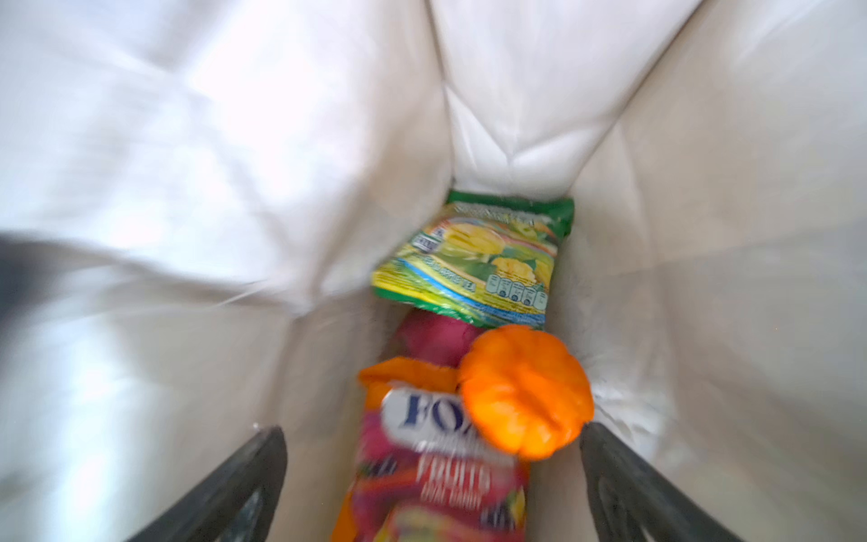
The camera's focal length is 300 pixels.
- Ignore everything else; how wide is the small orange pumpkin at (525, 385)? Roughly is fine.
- 7 centimeters
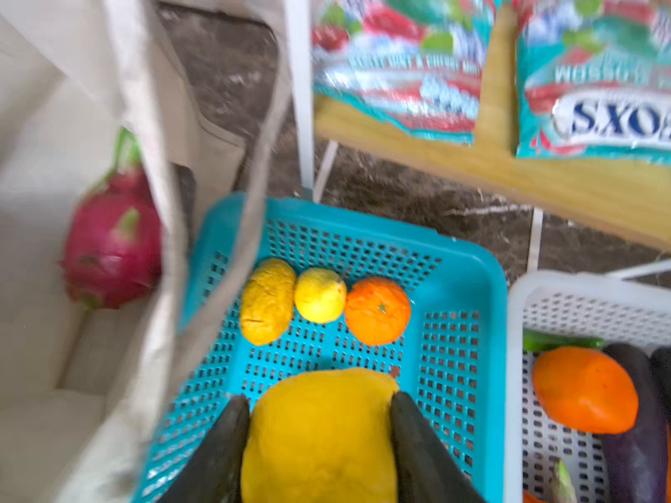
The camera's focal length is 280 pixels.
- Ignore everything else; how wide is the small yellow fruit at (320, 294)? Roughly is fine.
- 5 centimeters
